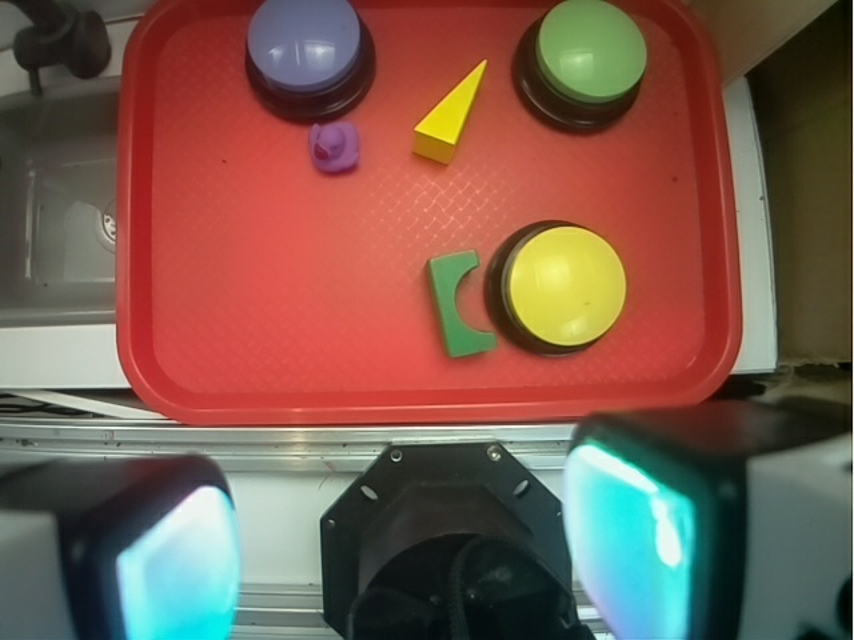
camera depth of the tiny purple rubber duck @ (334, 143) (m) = 0.267
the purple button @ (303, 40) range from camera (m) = 0.258
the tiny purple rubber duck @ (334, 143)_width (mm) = 30
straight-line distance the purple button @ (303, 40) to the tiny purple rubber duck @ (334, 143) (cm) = 6.5
